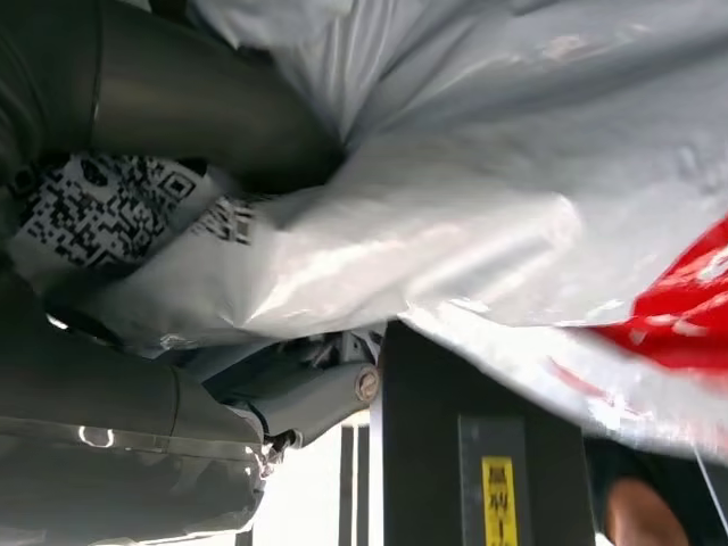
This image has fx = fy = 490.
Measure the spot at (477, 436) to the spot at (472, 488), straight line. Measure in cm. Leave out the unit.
3.3

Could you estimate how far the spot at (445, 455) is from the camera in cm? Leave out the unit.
32.0

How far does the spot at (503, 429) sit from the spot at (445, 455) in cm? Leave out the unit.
4.4

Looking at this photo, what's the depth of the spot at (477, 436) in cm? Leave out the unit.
32.7

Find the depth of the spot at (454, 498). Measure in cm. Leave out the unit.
31.3

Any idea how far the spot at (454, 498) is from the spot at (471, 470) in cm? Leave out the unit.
2.1

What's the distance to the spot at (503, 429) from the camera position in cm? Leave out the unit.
33.1

